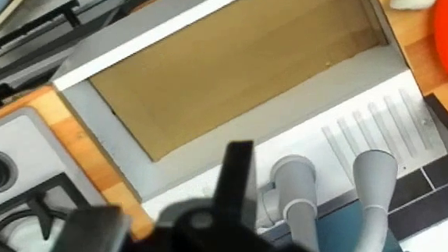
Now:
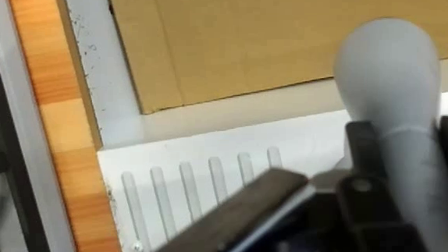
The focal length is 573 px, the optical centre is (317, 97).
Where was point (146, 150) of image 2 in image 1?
[167, 195]
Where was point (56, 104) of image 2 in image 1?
[110, 188]
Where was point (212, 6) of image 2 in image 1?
[172, 89]
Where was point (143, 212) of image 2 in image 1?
hidden
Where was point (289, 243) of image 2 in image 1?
on the gripper
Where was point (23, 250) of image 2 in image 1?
out of view
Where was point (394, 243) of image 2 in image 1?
on the gripper
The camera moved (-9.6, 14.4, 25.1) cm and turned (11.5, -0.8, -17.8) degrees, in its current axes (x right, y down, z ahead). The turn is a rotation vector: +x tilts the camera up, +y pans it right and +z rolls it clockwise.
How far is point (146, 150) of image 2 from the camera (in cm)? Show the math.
In image 1: (167, 195)
Lens distortion: small
Corrected for the turn = (167, 195) rotated by (-11.5, 0.8, 17.8) degrees = (127, 264)
Disparity in y = 264 − 150 = 114 px
Pixels from centre = 264 − 97 = 167 px
Depth = (focal length × move down − pixels from centre × move ahead) ÷ disparity = (573 × 14.4 − 167 × 25.1) ÷ 114 = (8251.2 − 4191.7) ÷ 114 = 4059.5 ÷ 114 = 35.6 cm
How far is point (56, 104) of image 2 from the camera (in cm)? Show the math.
In image 1: (110, 188)
Lens distortion: small
Corrected for the turn = (110, 188) rotated by (-11.5, 0.8, 17.8) degrees = (74, 238)
Disparity in y = 238 − 104 = 134 px
Pixels from centre = 238 − 97 = 141 px
Depth = (focal length × move down − pixels from centre × move ahead) ÷ disparity = (573 × 14.4 − 141 × 25.1) ÷ 134 = (8251.2 − 3539.1) ÷ 134 = 4712.1 ÷ 134 = 35.2 cm
